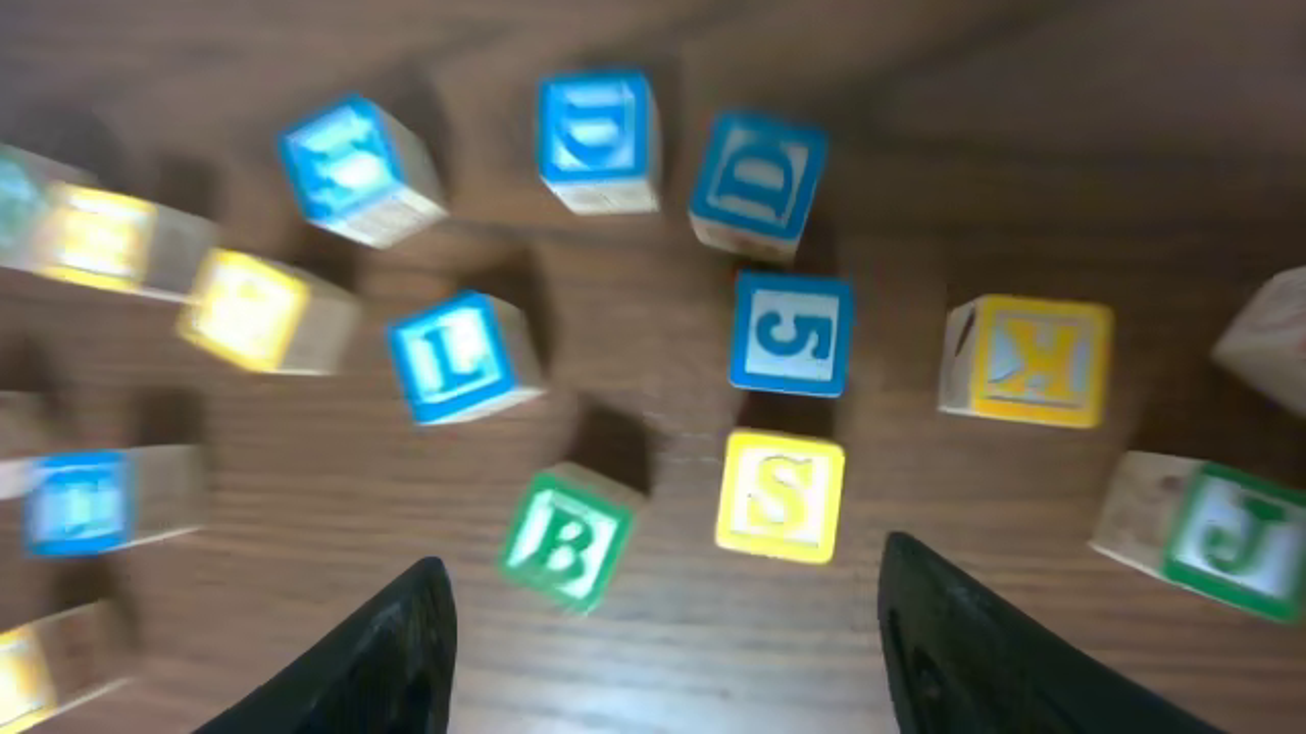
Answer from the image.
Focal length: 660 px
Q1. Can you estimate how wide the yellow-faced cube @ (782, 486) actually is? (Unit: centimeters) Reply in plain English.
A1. Probably around 2.9 centimetres.

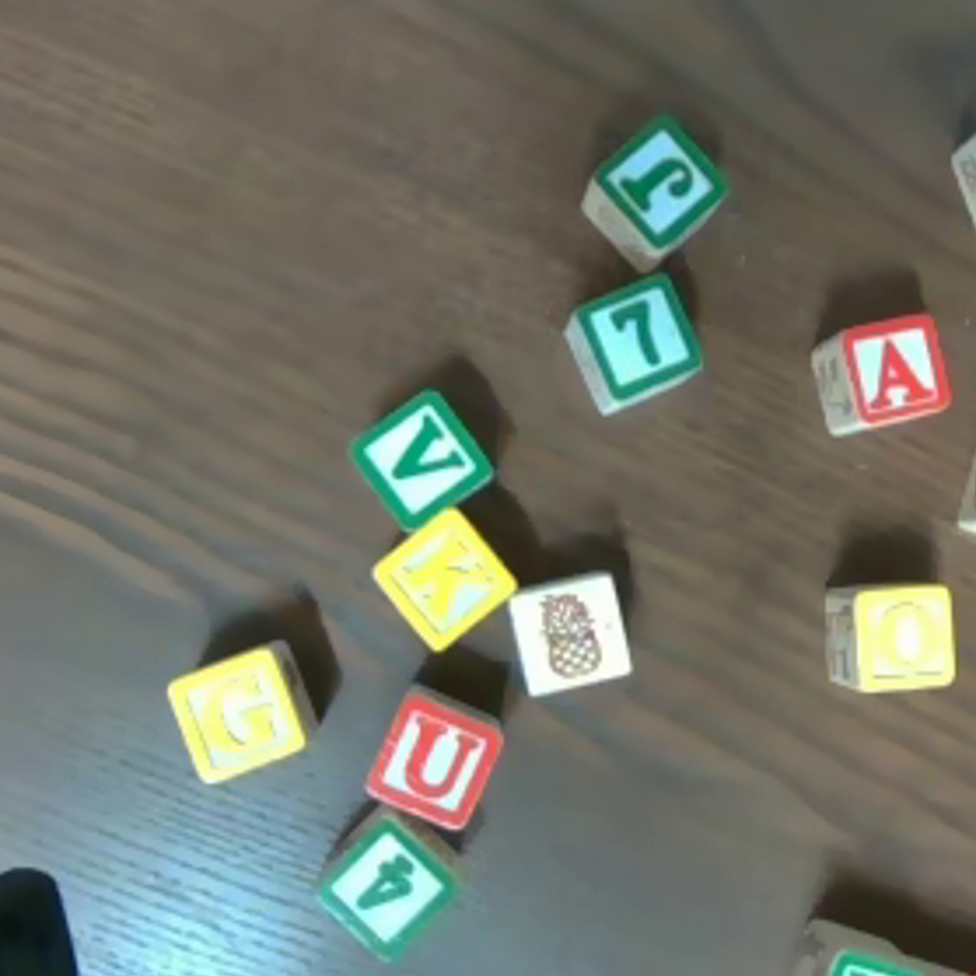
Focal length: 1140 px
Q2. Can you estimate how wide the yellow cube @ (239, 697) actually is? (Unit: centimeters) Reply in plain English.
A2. Probably around 3.4 centimetres.

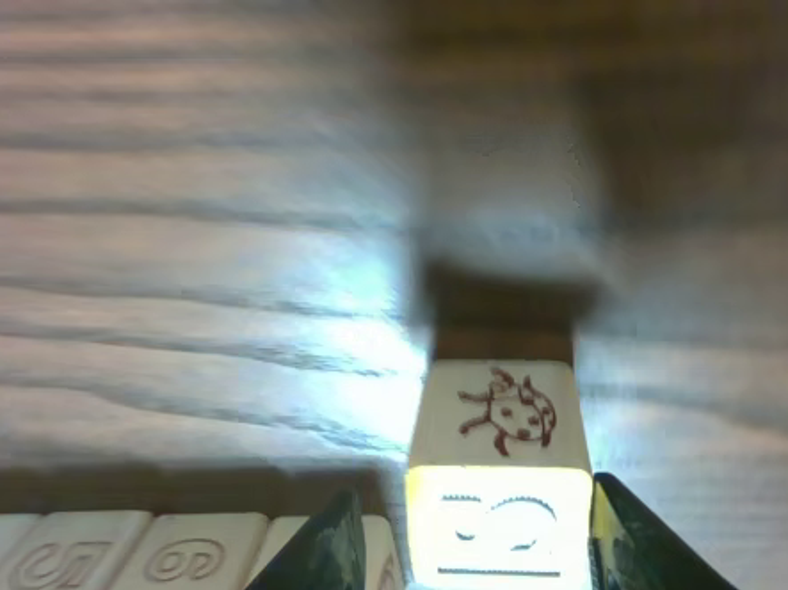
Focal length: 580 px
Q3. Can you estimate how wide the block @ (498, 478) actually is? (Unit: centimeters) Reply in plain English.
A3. Probably around 2.9 centimetres.

